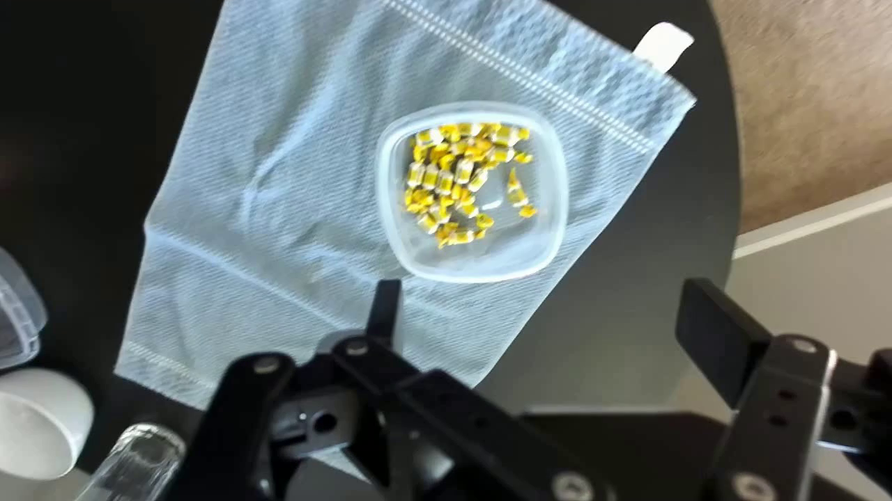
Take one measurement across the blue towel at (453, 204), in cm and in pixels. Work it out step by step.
Actual size ≈ 50.1 cm
Edges: (152, 204), (622, 204)
Size in the image = 622 - 152 = 470 px
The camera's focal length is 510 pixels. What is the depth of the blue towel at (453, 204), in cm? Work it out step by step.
Depth = focal length × actual size / size in the image = 510 × 50.1 / 470 = 54.4 cm
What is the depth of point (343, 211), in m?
0.545
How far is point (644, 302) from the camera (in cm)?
57.6
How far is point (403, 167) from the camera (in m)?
0.503
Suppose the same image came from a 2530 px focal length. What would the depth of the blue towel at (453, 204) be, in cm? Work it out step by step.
Depth = focal length × actual size / size in the image = 2530 × 50.1 / 470 = 269.7 cm
